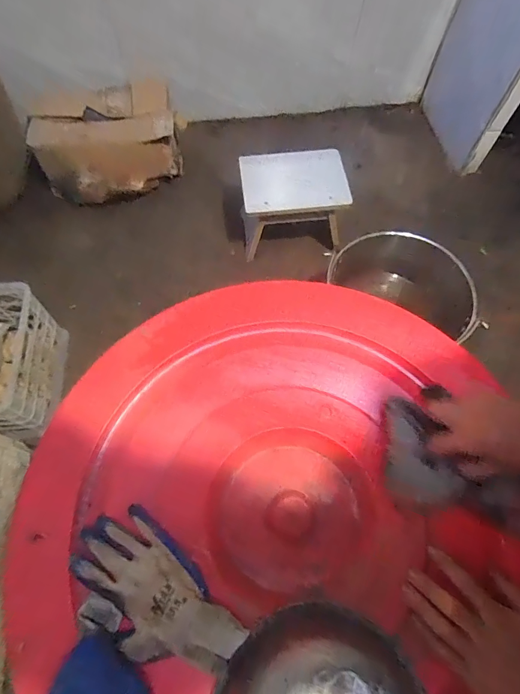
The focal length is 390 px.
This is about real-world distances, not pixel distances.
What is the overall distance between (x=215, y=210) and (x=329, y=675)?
1.352 meters

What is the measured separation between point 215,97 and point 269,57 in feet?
0.795

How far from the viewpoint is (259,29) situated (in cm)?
135.8

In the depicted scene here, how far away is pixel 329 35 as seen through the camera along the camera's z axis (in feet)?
4.683

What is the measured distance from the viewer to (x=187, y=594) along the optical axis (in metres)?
0.412

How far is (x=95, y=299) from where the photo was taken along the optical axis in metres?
1.452

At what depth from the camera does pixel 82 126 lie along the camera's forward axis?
1.240 metres

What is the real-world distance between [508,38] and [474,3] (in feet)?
0.492

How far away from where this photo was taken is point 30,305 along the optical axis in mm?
996

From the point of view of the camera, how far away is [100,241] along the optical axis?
1.412 meters

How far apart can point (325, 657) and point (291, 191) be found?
1044 mm

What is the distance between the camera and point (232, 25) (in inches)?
52.26

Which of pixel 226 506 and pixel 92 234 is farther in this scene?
pixel 92 234

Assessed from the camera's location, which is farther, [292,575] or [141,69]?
[141,69]

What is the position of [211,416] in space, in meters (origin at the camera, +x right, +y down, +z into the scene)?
(-0.064, 0.092, 0.519)

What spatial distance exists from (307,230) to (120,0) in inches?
35.10

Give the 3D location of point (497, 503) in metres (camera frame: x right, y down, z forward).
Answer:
(0.268, 0.176, 0.446)

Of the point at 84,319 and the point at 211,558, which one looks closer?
the point at 211,558

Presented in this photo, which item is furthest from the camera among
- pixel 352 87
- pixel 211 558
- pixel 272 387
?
pixel 352 87

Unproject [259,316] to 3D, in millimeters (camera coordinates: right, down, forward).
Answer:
(-1, -45, 574)

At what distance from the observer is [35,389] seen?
39.95 inches

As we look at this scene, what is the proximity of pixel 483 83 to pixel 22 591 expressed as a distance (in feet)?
5.890

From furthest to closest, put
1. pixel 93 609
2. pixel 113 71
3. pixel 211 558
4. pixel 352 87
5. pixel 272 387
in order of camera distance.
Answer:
pixel 352 87 → pixel 113 71 → pixel 272 387 → pixel 211 558 → pixel 93 609
